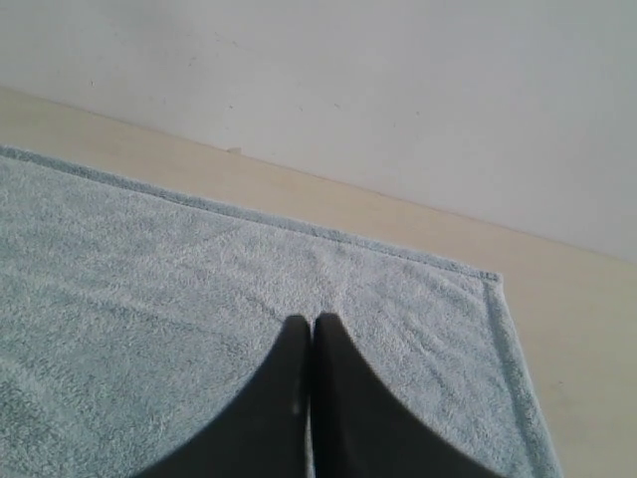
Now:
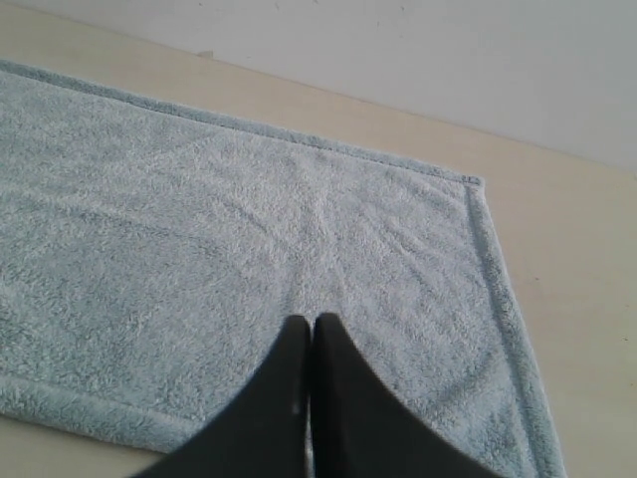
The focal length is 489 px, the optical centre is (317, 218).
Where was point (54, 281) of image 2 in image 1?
[81, 377]
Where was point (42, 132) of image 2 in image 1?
[79, 227]
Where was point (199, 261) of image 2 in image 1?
[221, 358]
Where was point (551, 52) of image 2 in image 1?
[562, 154]
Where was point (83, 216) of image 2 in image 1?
[112, 310]
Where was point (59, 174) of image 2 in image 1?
[93, 268]
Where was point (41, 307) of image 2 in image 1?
[68, 404]
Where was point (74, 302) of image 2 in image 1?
[99, 399]
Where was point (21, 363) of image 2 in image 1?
[46, 464]
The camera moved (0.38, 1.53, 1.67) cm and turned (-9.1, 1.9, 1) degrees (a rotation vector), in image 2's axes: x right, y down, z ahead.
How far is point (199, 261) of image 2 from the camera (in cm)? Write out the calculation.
Match in image 1: (221, 358)
Lens distortion: small
With the camera's turn undone = (221, 358) rotated by (9.1, -1.9, -1) degrees = (209, 279)
Disparity in y = 279 − 261 = 18 px
Pixels from centre = 279 − 218 = 61 px
Depth = (focal length × move down − pixels from centre × move ahead) / disparity = (489 × 1.53 − 61 × 1.67) / 18 = (748.17 − 101.87) / 18 = 646.3 / 18 = 35.9 cm
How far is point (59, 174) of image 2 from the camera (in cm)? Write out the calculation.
Match in image 1: (93, 268)
Lens distortion: small
With the camera's turn undone = (93, 268) rotated by (9.1, -1.9, -1) degrees = (74, 194)
Disparity in y = 194 − 174 = 20 px
Pixels from centre = 194 − 218 = -24 px
Depth = (focal length × move down − pixels from centre × move ahead) / disparity = (489 × 1.53 − (-24) × 1.67) / 20 = (748.17 − (-40.08)) / 20 = 788.25 / 20 = 39.4 cm
